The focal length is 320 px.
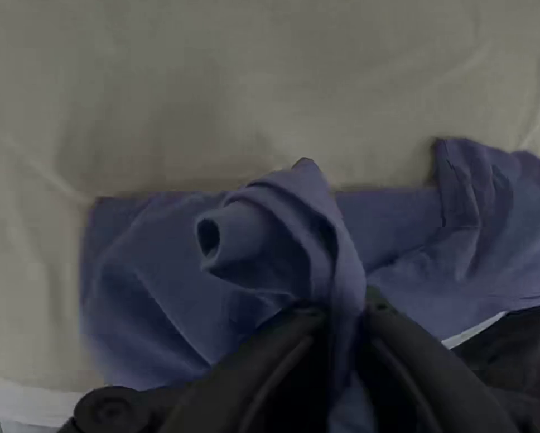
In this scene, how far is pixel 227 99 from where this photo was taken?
0.227 m

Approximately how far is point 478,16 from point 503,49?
0.064m

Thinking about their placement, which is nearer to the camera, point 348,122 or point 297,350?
point 297,350

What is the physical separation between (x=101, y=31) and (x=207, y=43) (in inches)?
3.77

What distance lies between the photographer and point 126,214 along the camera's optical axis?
7.58 inches

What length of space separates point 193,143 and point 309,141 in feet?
0.283

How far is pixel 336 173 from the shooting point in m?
0.233

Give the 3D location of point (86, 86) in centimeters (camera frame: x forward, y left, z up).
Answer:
(20.8, 14.6, 8.9)

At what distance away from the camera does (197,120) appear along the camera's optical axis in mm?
220

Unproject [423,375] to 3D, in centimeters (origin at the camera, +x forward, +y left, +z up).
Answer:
(6.1, -3.2, -3.8)

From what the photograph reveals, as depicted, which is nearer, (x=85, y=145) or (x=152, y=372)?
(x=152, y=372)

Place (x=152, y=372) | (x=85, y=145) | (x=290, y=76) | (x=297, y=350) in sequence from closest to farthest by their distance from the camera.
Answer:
1. (x=297, y=350)
2. (x=152, y=372)
3. (x=85, y=145)
4. (x=290, y=76)

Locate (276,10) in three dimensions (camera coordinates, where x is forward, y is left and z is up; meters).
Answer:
(0.251, 0.002, 0.186)

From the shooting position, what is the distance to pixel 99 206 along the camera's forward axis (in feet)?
0.647

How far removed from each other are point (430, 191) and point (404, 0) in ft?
0.806

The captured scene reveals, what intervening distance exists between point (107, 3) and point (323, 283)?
289mm

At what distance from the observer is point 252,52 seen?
0.780ft

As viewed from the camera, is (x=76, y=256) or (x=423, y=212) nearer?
(x=76, y=256)

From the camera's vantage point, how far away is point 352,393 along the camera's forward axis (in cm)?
9.0

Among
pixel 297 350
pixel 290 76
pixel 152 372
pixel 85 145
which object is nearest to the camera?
pixel 297 350

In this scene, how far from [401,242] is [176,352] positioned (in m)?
0.168

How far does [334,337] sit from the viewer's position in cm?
9.4

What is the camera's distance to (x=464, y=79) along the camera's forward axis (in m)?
0.285
